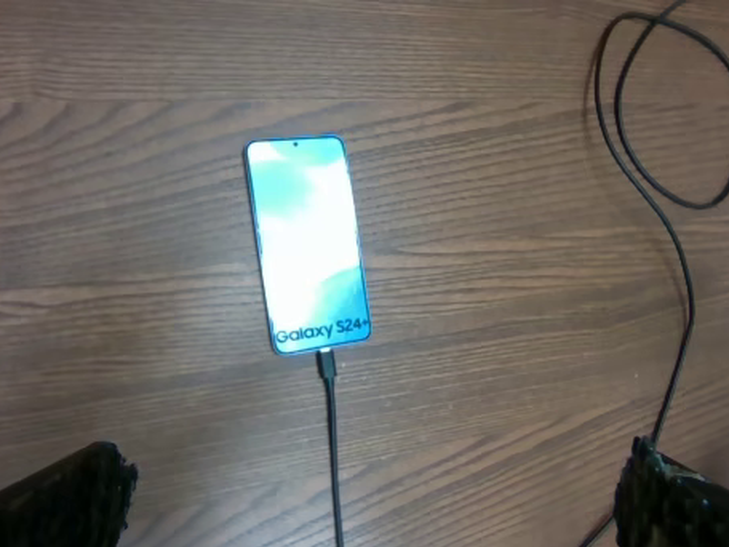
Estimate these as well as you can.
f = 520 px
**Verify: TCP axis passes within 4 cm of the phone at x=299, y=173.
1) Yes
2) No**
2) No

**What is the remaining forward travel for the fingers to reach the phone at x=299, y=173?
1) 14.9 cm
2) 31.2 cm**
2) 31.2 cm

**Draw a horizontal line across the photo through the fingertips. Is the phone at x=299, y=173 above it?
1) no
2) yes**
2) yes

